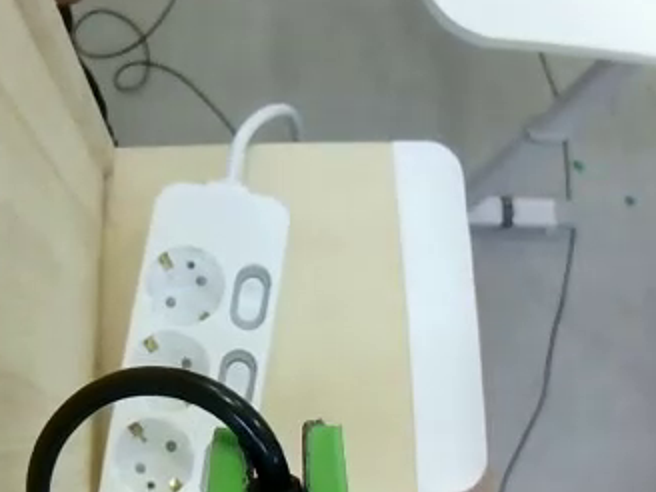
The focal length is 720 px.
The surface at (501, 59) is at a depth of 1.49 m.
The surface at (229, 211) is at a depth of 0.35 m.
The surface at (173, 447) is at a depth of 0.32 m.
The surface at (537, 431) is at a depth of 1.35 m.
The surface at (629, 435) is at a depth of 1.37 m.
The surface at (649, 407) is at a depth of 1.38 m.
